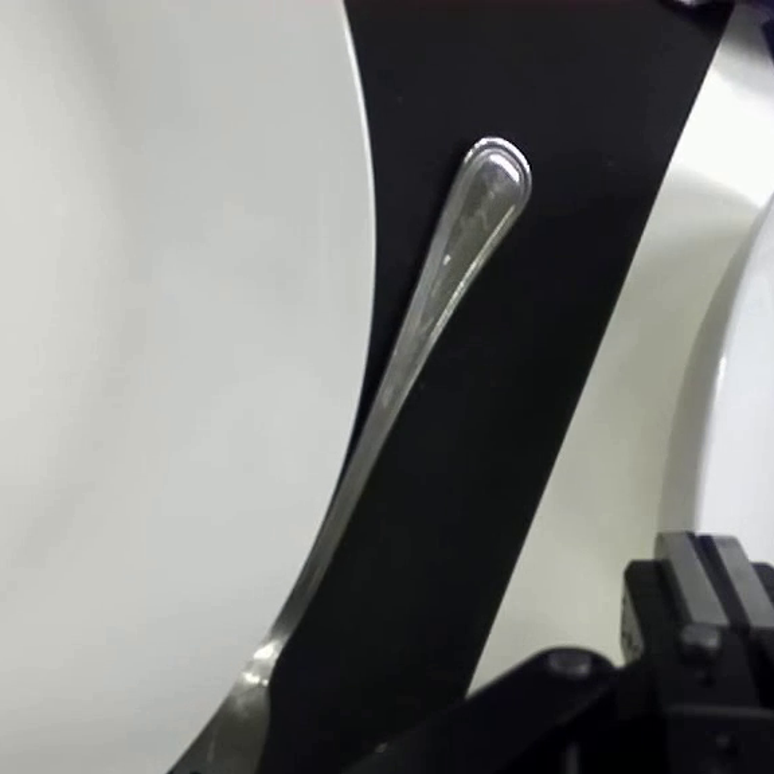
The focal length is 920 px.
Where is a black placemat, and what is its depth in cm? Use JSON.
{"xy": [566, 75], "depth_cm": 21.7}
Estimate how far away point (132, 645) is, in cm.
15.8
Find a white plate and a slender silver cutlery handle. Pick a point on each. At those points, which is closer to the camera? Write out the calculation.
White plate: pixel (23, 199), depth ≈ 14.5 cm
Slender silver cutlery handle: pixel (495, 179), depth ≈ 20.7 cm
Depths: 14.5 < 20.7
Closer to the camera: white plate
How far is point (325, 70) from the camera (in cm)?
15.8
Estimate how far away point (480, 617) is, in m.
0.230
